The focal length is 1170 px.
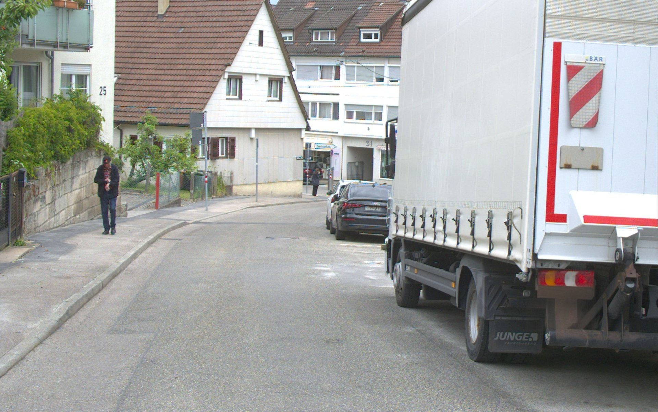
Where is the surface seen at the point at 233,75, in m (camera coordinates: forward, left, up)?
(57.16, 4.56, 6.12)

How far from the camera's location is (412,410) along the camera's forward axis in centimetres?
795

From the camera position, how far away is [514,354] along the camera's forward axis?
938cm

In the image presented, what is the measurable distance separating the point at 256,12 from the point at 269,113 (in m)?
5.10

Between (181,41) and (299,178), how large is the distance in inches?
373

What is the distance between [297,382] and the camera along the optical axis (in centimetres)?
889

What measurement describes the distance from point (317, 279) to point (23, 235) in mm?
5884

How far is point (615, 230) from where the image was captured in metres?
7.47

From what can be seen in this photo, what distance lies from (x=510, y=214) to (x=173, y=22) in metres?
54.5

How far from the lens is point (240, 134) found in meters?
58.5

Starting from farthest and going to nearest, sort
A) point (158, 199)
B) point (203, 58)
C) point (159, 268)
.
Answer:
point (203, 58)
point (158, 199)
point (159, 268)

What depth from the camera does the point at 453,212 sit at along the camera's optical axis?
10.7m

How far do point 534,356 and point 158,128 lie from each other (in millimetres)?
43523

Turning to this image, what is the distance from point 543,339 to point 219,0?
5315 centimetres

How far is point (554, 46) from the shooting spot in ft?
24.8

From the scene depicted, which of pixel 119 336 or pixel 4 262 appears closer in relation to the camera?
pixel 119 336

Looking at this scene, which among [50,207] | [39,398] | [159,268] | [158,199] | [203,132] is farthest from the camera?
[203,132]

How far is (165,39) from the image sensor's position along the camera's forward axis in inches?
2398

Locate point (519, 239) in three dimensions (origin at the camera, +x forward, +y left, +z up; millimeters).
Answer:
(8079, -1327, -259)

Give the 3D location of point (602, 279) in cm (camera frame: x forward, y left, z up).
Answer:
(893, -210, -59)

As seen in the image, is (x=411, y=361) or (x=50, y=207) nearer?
(x=411, y=361)

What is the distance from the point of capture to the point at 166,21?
203ft

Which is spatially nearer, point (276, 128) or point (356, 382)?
point (356, 382)
